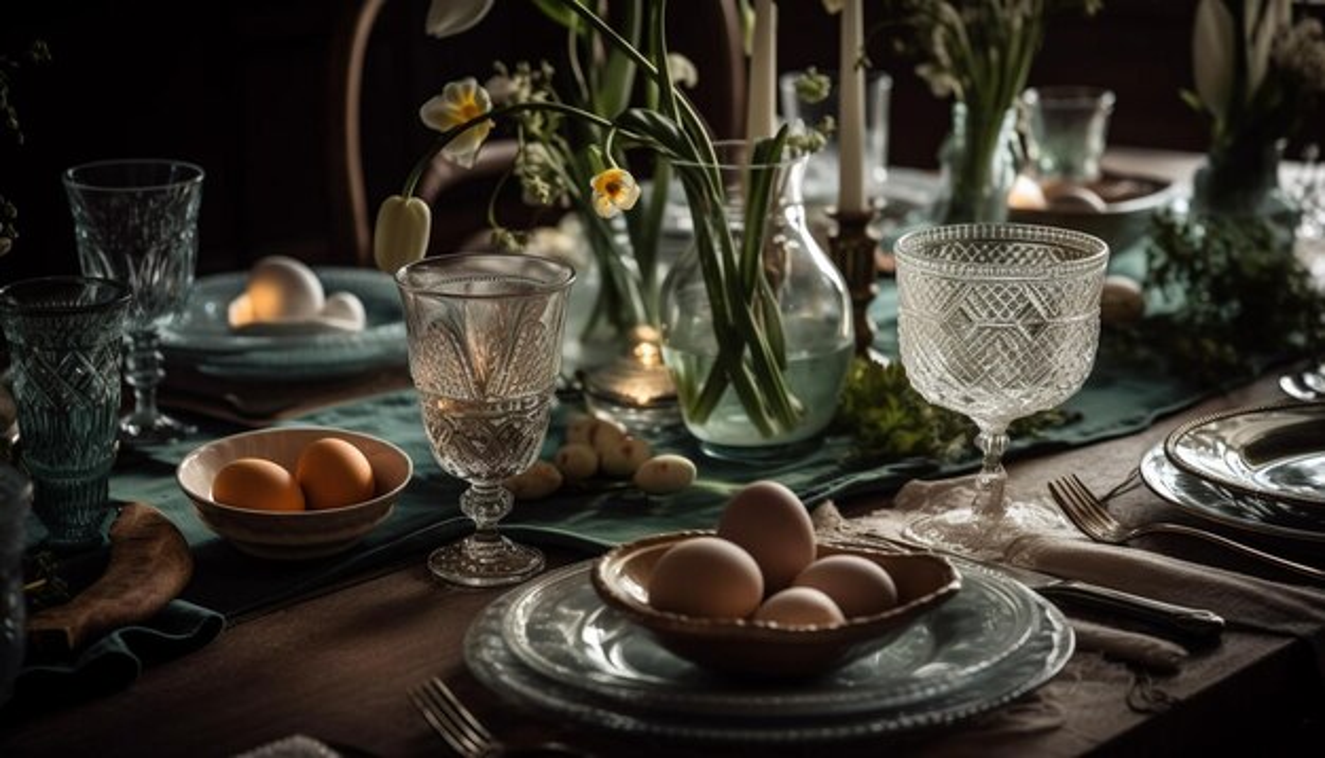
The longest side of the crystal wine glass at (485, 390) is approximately 0.17 metres.
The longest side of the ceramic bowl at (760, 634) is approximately 0.16 metres.
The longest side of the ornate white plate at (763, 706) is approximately 0.27 metres.
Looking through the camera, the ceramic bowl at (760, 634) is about 1.33 metres away.
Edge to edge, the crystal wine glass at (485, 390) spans 0.07 metres.
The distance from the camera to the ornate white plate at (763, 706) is 1.34 metres.
